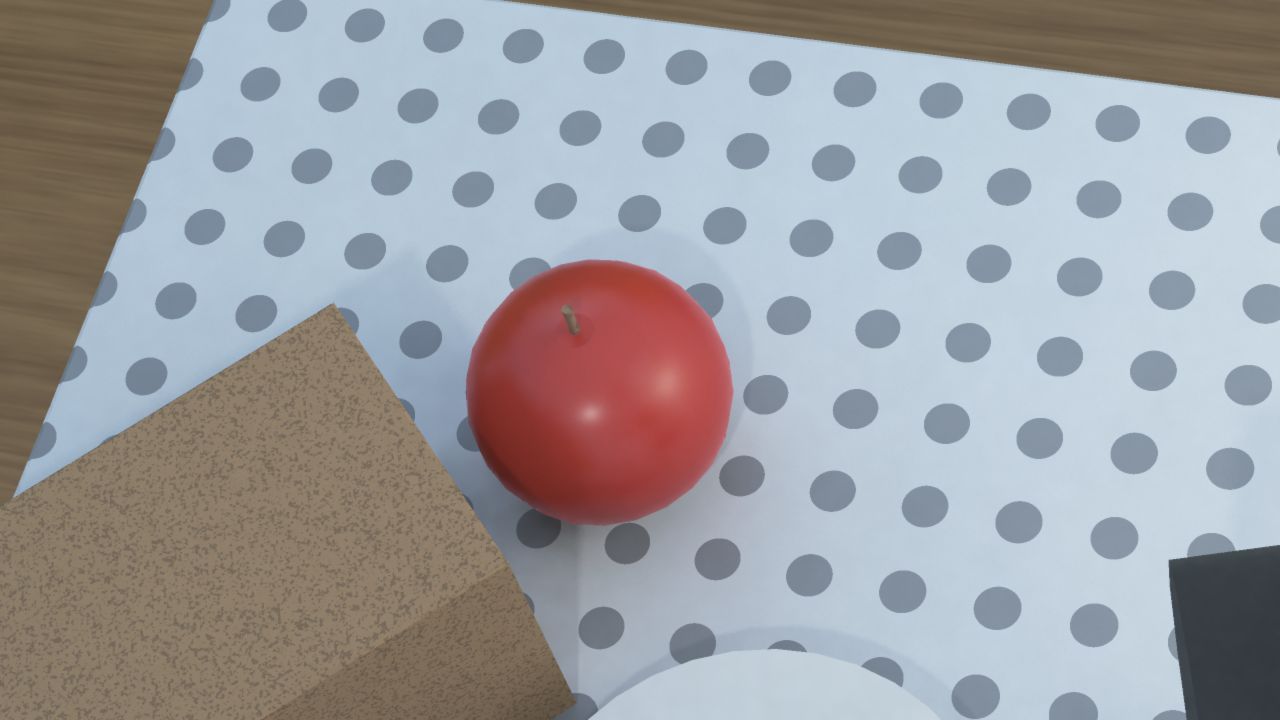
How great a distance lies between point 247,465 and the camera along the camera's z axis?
0.760m

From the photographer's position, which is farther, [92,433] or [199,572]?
[92,433]

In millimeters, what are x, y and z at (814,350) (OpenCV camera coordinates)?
(45, -2, 840)

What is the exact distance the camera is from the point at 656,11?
1915 millimetres

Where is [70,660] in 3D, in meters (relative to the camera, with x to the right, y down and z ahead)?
(-0.130, 0.068, 0.743)

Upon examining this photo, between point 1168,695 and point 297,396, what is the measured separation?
0.218 meters

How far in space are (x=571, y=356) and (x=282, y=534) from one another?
8.4 centimetres

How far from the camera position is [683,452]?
78.8 cm

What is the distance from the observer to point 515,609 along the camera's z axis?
2.466 feet

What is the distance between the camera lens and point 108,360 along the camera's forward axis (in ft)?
2.882

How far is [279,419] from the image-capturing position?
0.765 m

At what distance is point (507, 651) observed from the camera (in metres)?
0.764

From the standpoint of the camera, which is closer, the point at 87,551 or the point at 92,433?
the point at 87,551

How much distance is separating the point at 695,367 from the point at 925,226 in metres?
0.097

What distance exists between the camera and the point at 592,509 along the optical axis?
0.793 metres

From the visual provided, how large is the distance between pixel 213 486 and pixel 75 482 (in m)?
0.034

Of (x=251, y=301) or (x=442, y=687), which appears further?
(x=251, y=301)

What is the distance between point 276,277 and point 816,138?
0.150 m

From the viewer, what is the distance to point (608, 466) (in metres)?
0.782

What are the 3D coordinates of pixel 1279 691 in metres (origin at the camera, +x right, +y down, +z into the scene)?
(0.114, 0.059, 0.581)

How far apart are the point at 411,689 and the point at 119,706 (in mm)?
67
